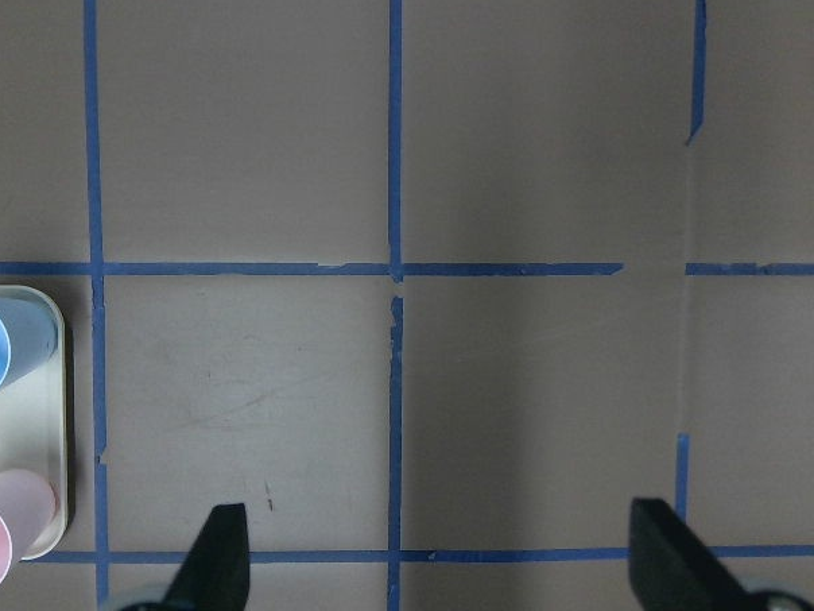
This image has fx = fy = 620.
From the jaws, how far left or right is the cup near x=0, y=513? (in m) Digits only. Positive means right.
-0.276

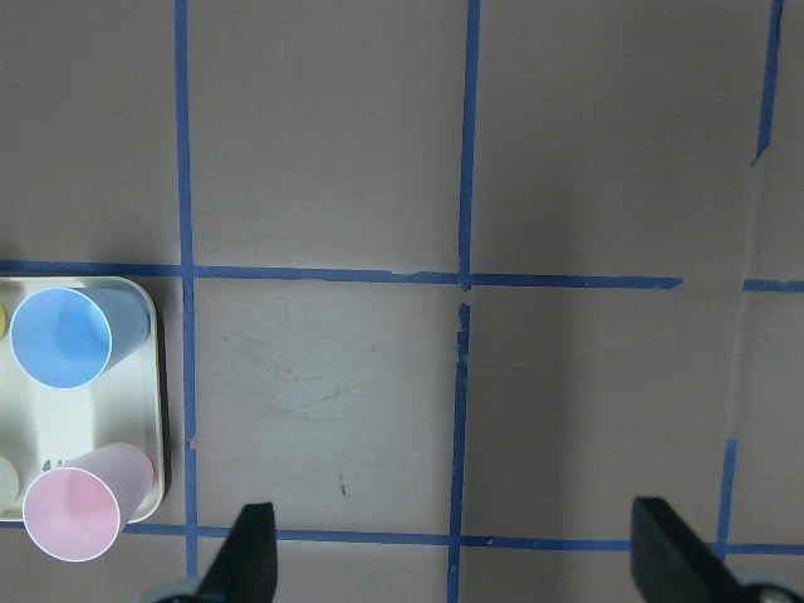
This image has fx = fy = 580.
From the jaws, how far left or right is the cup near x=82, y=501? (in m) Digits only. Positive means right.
-0.280

